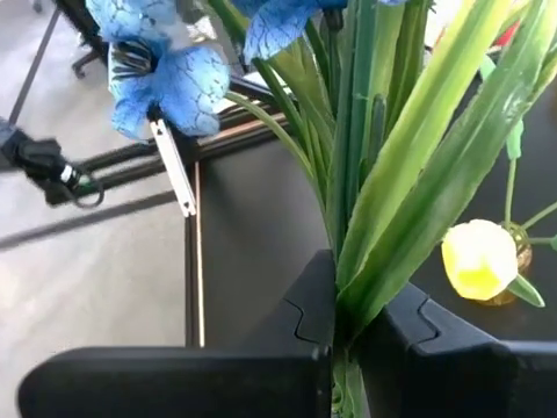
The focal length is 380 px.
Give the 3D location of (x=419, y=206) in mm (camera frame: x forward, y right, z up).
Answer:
(72, 28, 1)

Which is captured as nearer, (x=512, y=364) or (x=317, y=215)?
(x=512, y=364)

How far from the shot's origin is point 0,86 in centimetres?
298.6

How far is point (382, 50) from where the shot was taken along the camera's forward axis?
86 millimetres

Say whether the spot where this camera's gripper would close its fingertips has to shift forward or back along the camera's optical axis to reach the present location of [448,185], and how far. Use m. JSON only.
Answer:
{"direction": "back", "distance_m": 0.039}

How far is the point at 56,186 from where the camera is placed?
27.27 inches

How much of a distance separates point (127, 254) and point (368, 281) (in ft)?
5.887

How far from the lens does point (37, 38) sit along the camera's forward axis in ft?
10.717

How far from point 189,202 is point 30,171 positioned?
265mm

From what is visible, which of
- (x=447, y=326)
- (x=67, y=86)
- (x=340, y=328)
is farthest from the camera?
(x=67, y=86)

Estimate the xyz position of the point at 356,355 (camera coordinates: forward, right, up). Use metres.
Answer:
(0.088, 0.019, -0.035)

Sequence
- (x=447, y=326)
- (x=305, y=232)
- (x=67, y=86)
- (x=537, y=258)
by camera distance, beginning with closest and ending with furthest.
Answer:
(x=447, y=326) → (x=537, y=258) → (x=305, y=232) → (x=67, y=86)

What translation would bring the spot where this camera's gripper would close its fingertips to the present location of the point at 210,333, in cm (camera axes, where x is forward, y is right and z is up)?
(39.6, -10.8, -14.6)

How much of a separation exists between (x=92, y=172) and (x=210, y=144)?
0.778ft

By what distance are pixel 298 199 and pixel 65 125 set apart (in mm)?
2343

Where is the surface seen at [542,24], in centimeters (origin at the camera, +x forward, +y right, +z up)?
(6.5, 4.9, 3.5)

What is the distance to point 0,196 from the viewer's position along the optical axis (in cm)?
225.0

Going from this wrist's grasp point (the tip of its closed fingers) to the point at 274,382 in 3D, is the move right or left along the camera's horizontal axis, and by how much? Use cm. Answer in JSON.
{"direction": "left", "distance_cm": 2.1}

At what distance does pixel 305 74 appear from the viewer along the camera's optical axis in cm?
10.5

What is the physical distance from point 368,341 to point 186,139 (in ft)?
1.973

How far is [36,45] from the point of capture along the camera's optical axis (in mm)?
3204

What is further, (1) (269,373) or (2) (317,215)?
(2) (317,215)

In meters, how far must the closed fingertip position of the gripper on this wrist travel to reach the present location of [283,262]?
0.421

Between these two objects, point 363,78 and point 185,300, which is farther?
point 185,300

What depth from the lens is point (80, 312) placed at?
163.1cm

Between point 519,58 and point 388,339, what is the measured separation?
5.8 centimetres

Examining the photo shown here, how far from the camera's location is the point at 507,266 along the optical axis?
15.8cm
